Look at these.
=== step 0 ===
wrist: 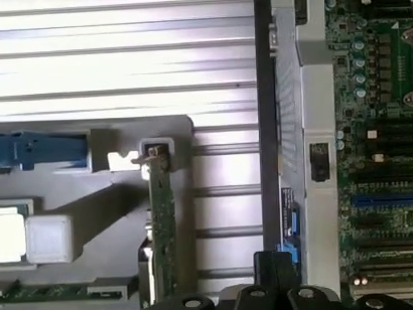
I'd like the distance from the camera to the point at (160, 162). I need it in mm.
~317 millimeters.
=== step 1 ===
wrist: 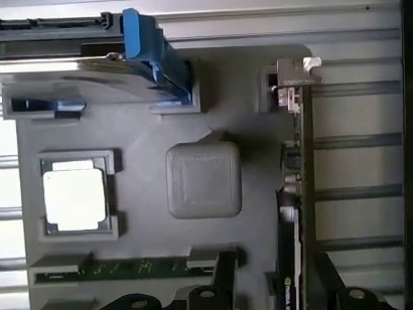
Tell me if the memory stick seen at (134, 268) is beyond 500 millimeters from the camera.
No.
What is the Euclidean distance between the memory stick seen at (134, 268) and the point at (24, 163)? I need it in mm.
~113 millimeters.
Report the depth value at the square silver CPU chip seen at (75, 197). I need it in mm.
~287 millimeters.
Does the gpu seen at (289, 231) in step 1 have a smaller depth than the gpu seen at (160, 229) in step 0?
Yes.
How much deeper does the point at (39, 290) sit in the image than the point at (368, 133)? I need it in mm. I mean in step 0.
~54 millimeters.
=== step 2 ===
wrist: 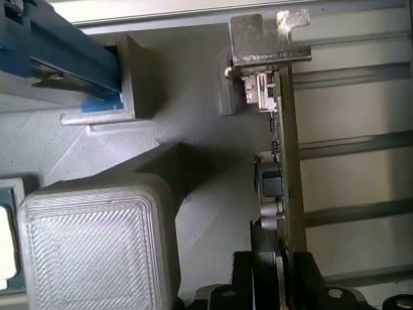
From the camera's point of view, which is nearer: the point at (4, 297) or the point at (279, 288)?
The point at (279, 288).
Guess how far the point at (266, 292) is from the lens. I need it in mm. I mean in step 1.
~297 millimeters.
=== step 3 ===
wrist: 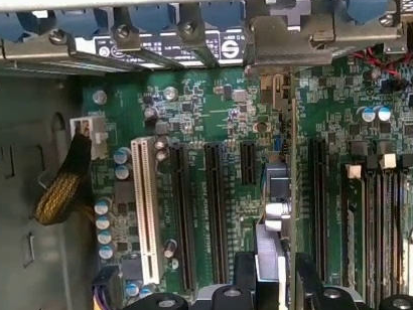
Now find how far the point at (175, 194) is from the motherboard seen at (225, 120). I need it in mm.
~53 millimeters.
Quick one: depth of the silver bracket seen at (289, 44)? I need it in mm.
~124 millimeters.
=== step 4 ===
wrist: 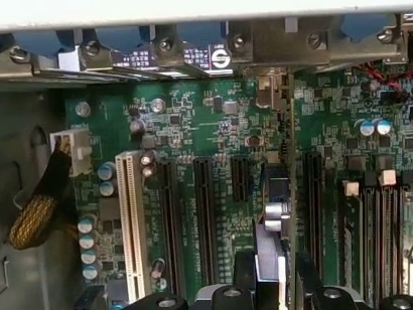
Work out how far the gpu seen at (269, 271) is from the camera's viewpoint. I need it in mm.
~132 millimeters.
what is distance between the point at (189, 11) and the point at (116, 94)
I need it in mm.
~163 millimeters.
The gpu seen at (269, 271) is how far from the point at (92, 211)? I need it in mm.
~135 millimeters.
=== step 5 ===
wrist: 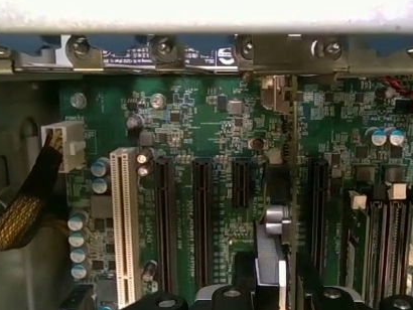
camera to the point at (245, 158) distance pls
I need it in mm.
~211 millimeters.
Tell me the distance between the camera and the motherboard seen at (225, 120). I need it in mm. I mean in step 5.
~208 millimeters.
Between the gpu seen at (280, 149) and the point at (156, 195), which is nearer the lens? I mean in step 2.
The point at (156, 195).
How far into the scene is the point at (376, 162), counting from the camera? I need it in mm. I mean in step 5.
~205 millimeters.
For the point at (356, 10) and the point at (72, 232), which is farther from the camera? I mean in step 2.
The point at (356, 10).
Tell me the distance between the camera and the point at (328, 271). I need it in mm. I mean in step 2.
~225 millimeters.
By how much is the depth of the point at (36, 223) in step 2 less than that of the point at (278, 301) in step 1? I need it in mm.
151 millimeters.
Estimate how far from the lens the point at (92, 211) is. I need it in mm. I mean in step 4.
~235 millimeters.
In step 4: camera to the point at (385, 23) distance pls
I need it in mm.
~102 millimeters.
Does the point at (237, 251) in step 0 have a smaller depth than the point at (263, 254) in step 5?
No.
